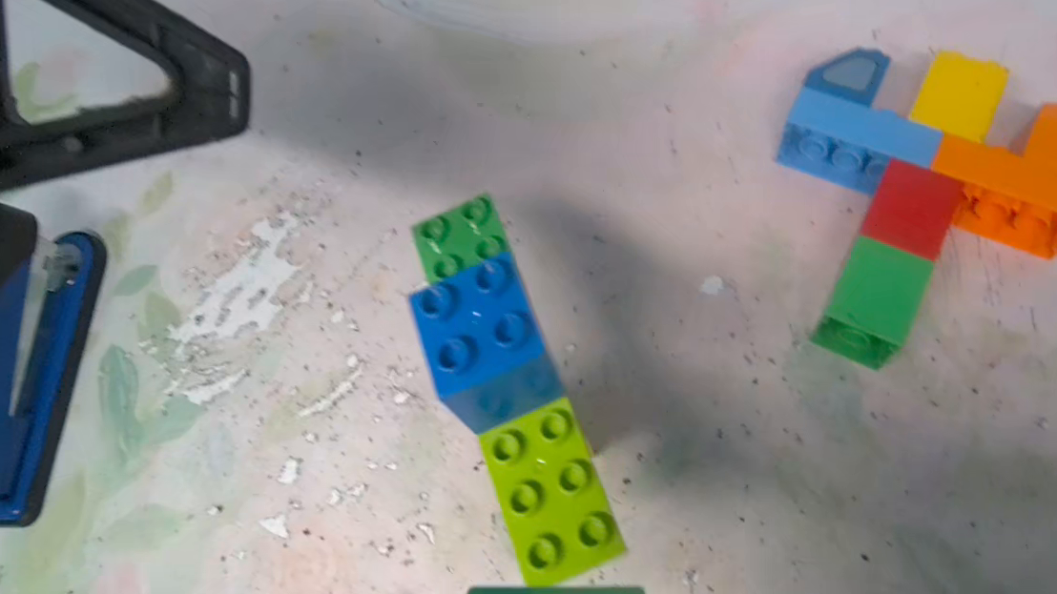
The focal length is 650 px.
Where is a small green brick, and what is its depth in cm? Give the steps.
Position in the image: (540, 460)
Edges: (502, 510), (599, 477)
Apparent span = sqrt((599 - 502)^2 + (510 - 477)^2) = 102 px
True span ≈ 2.9 cm
Distance = focal length * true span / apparent span = 650 * 2.9 / 102 = 18.5 cm
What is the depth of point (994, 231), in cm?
29.8
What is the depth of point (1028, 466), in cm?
26.7
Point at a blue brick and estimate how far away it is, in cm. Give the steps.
Position in the image: (476, 325)
Edges: (428, 367), (537, 326)
Apparent span = sqrt((537 - 428)^2 + (367 - 326)^2) = 116 px
True span ≈ 3.2 cm
Distance = focal length * true span / apparent span = 650 * 3.2 / 116 = 17.9 cm
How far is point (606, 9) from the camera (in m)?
0.384
